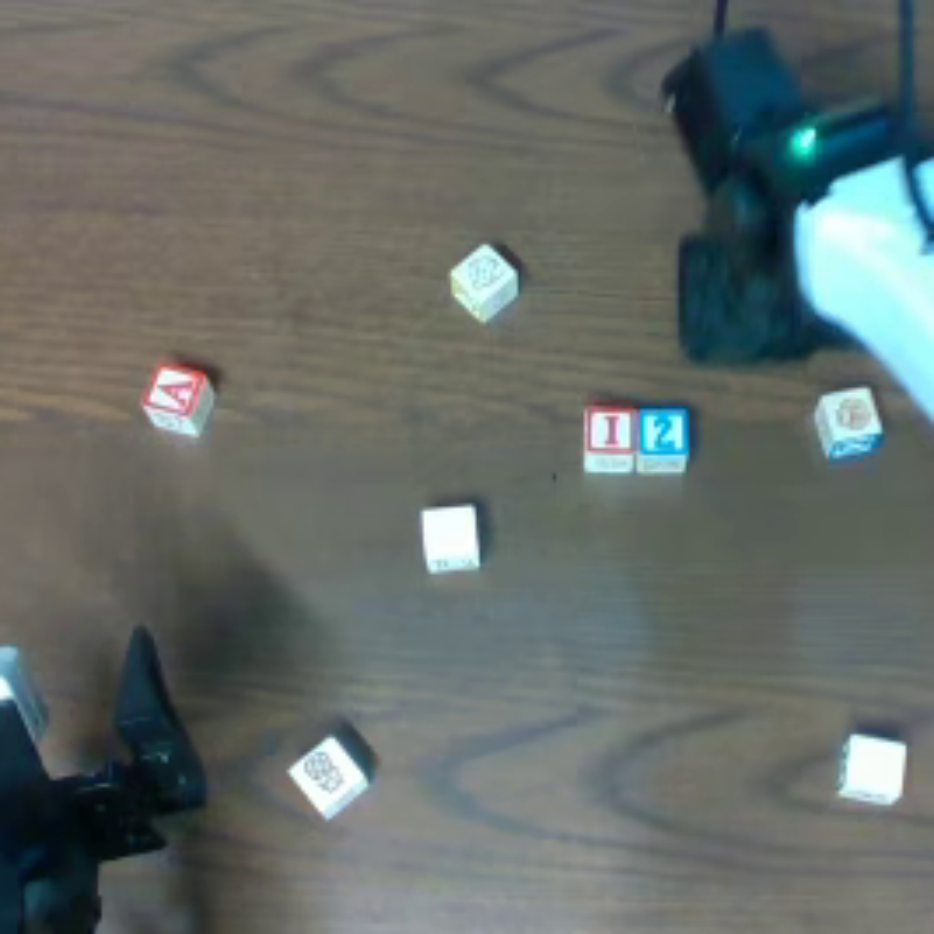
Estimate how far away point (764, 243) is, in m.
0.683
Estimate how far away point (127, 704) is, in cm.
71.1
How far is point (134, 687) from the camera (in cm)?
72.2
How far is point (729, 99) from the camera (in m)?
0.734
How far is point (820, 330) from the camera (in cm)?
84.6
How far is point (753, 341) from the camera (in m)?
0.847
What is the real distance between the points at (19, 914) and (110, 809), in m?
0.120
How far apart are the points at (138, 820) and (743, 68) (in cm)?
43.8
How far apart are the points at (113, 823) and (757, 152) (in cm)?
40.7
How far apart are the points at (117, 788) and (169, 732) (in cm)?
3.4
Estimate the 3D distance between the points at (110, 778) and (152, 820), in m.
0.042
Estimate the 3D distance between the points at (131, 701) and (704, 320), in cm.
35.3
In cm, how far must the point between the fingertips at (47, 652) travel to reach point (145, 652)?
5.8
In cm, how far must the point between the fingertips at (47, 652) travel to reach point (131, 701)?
8.3
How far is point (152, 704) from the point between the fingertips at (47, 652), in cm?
9.4
